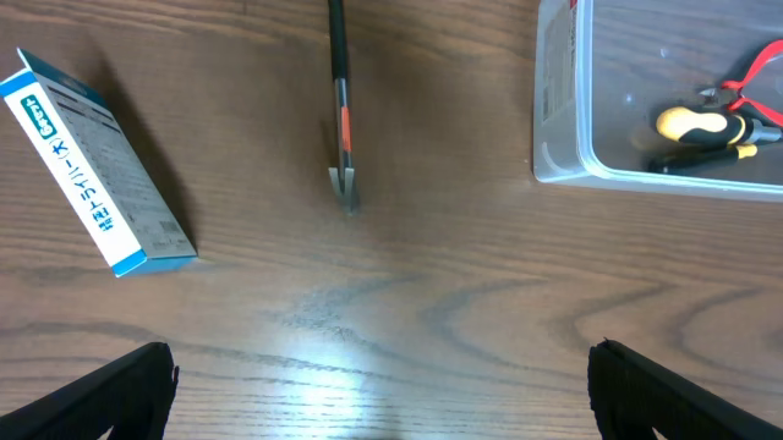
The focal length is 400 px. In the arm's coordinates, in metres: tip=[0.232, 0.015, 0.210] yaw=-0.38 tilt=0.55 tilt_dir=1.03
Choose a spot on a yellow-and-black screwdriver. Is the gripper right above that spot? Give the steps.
Yellow-and-black screwdriver: pixel (727, 135)
Going straight down, the gripper lands at: (364, 288)
Error right in the image ≈ 0.293 m
Error up in the image ≈ 0.127 m
Image right, in the arm's axes = (cos(yaw), sin(yaw)) = (cos(-0.38), sin(-0.38)) = (0.929, -0.371)
Image up, in the arm's axes = (-sin(yaw), cos(yaw)) = (0.371, 0.929)
Move = error right × image right + error up × image up = 0.293 × (0.929, -0.371) + 0.127 × (0.371, 0.929) = (0.319, 0.009) m
Goal = tip + move = (0.232, 0.015) + (0.319, 0.009) = (0.551, 0.024) m
Distance to move = √(0.319² + 0.009²) = 0.319 m
Lined up (within 0.02 m)? 0.319 ≥ 0.02, so no
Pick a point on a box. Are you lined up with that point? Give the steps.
Box: pixel (64, 115)
Going straight down, the gripper lands at: (364, 288)
Error right in the image ≈ -0.184 m
Error up in the image ≈ 0.107 m
Image right, in the arm's axes = (cos(yaw), sin(yaw)) = (cos(-0.38), sin(-0.38)) = (0.929, -0.371)
Image up, in the arm's axes = (-sin(yaw), cos(yaw)) = (0.371, 0.929)
Move = error right × image right + error up × image up = -0.184 × (0.929, -0.371) + 0.107 × (0.371, 0.929) = (-0.131, 0.168) m
Goal = tip + move = (0.232, 0.015) + (-0.131, 0.168) = (0.101, 0.183) m
Distance to move = √((-0.131)² + 0.168²) = 0.213 m
Lined up (within 0.02 m)? 0.213 ≥ 0.02, so no
